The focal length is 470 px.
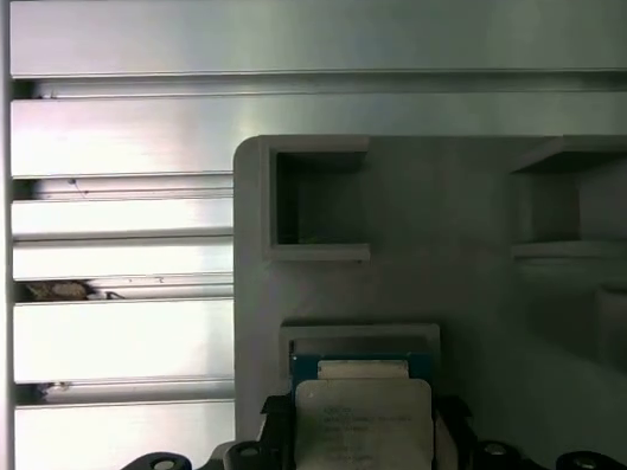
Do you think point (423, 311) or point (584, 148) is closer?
point (584, 148)

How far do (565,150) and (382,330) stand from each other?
85 millimetres

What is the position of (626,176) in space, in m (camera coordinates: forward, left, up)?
(0.150, -0.104, 0.019)

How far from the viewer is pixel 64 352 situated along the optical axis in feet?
0.610

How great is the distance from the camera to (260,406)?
6.89 inches

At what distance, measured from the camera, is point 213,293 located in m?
0.186

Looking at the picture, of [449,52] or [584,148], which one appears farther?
[449,52]

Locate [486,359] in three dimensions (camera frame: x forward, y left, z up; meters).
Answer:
(0.177, -0.067, -0.048)

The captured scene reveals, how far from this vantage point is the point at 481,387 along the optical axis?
17.7cm

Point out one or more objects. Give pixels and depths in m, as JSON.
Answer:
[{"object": "grey fixture plate", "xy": [490, 335], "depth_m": 0.178}]

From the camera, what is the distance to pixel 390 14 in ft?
0.615

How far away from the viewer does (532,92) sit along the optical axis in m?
0.186

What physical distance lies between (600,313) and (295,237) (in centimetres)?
12.2

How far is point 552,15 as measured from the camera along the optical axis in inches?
7.35

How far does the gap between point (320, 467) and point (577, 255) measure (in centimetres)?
10.5

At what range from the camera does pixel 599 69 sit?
0.610 feet
